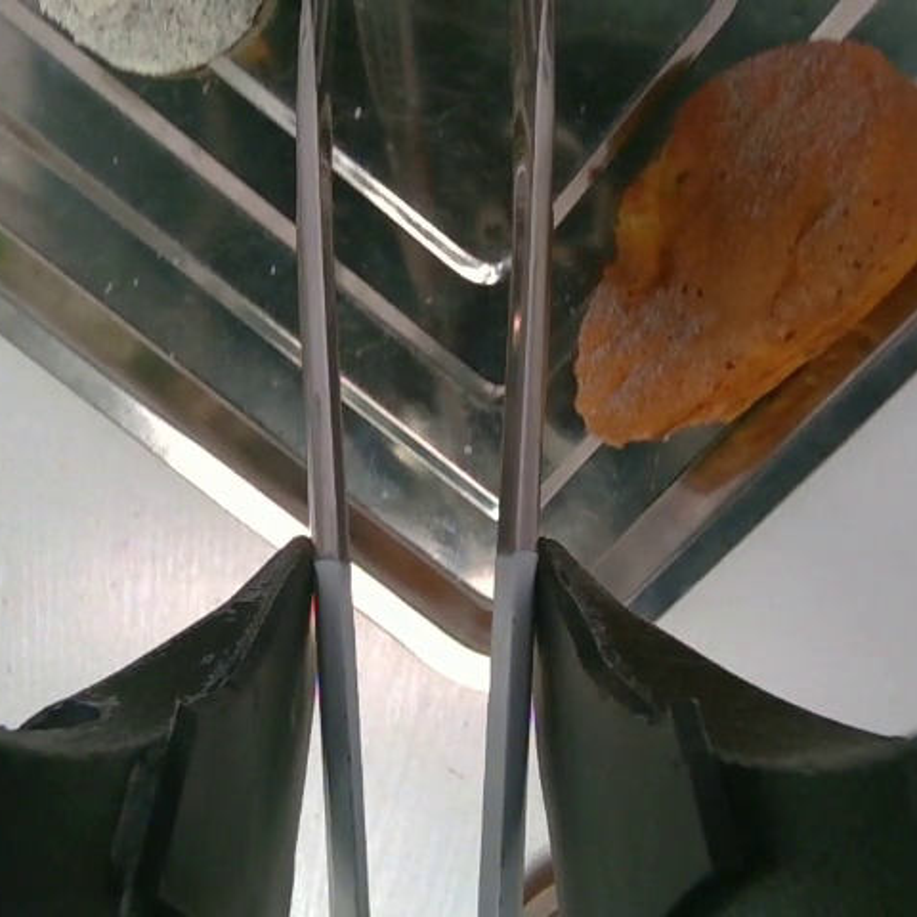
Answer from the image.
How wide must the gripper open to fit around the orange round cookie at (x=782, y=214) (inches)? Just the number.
2.2
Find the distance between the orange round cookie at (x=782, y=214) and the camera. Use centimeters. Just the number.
16.7
